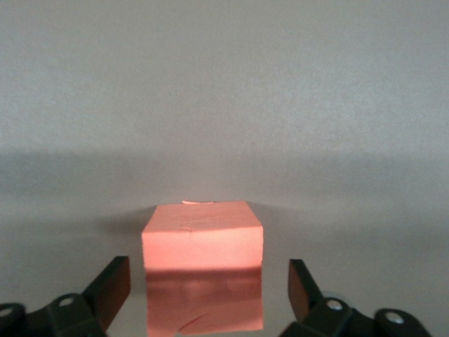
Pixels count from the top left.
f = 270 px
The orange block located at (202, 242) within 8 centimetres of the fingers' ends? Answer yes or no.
Yes.
